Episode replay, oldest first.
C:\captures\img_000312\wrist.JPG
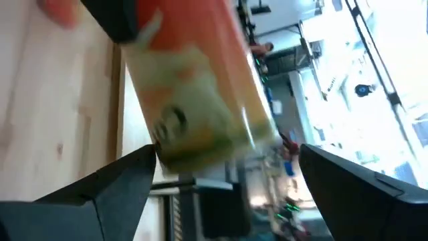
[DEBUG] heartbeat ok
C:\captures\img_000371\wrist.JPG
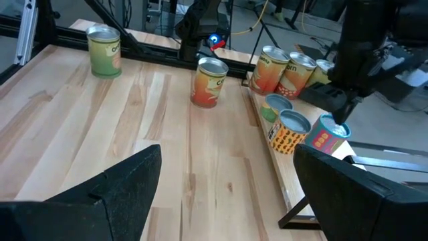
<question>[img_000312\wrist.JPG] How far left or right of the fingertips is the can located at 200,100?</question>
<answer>left 16 millimeters</answer>
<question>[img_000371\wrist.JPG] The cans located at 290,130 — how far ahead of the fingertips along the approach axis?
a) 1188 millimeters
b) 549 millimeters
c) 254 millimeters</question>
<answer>c</answer>
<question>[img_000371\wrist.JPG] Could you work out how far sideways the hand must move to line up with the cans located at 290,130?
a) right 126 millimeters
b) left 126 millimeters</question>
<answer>a</answer>
